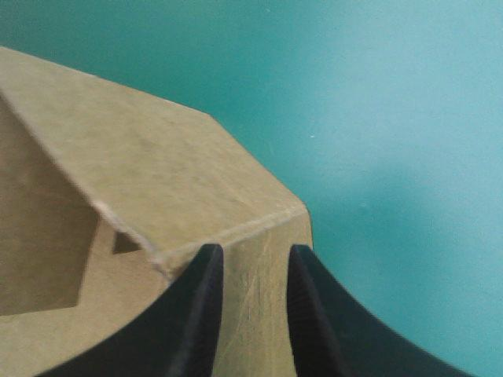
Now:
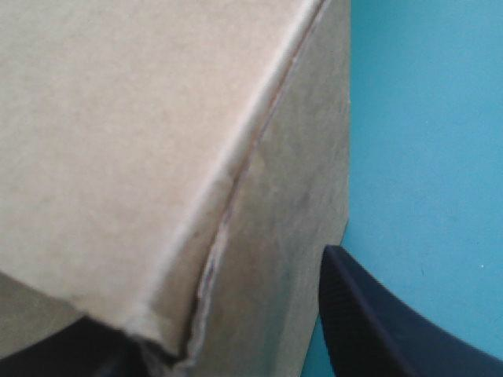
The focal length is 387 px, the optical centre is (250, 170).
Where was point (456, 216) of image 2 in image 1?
[297, 97]
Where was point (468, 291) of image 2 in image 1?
[304, 158]
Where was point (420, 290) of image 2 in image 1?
[271, 163]
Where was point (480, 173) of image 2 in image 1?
[318, 53]
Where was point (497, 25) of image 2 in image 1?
out of view
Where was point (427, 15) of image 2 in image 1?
out of view
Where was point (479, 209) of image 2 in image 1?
[315, 87]
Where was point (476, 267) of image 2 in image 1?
[311, 138]
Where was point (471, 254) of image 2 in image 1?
[308, 128]
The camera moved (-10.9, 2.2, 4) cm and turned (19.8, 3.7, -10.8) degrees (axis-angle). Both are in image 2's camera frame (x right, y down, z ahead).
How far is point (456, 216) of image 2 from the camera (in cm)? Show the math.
Same point in image 1: (297, 97)
Lens distortion: small
Without the rotation = (297, 97) rotated by (-19.8, -3.7, 10.8) degrees = (272, 239)
Shift in x = 272 - 456 = -184 px
Pixels from centre = 272 - 250 = 22 px
Depth = (focal length * move right - pixels from centre * move ahead) / shift = (387 * (-10.9) - 22 * 4) / (-184) = (-4218.3 - 88) / (-184) = -4306.3 / (-184) = 23.4 cm
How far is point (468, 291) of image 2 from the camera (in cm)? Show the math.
Same point in image 1: (304, 158)
Lens distortion: small
Without the rotation = (304, 158) rotated by (-19.8, -3.7, 10.8) degrees = (269, 303)
Shift in x = 269 - 468 = -199 px
Pixels from centre = 269 - 250 = 19 px
Depth = (focal length * move right - pixels from centre * move ahead) / shift = (387 * (-10.9) - 19 * 4) / (-199) = (-4218.3 - 76) / (-199) = -4294.3 / (-199) = 21.6 cm
